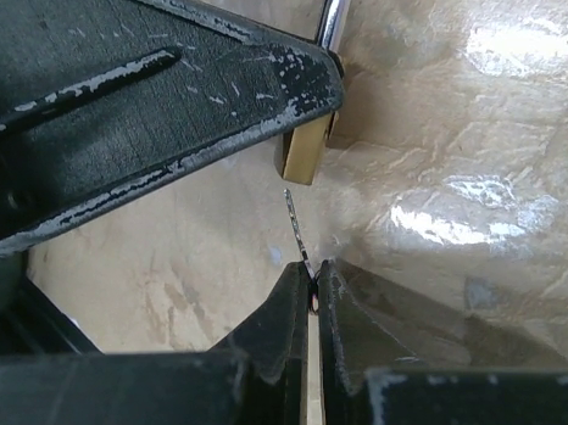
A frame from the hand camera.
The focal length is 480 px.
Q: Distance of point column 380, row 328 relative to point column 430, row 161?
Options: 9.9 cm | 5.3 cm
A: 5.3 cm
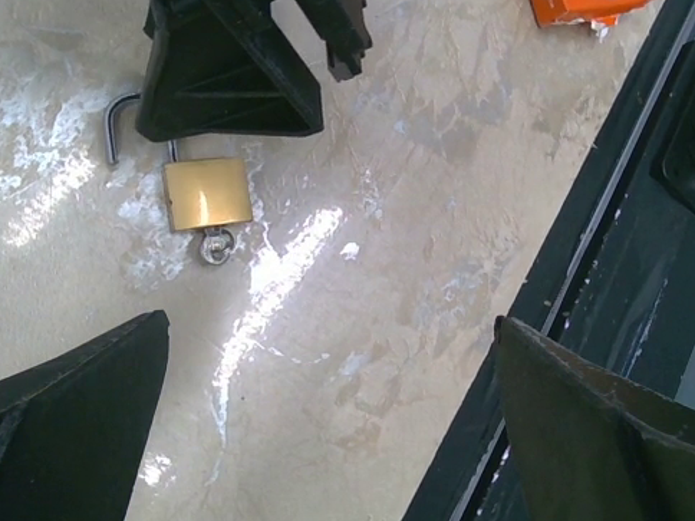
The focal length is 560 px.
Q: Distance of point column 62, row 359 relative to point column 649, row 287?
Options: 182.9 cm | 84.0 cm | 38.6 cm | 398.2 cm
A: 38.6 cm
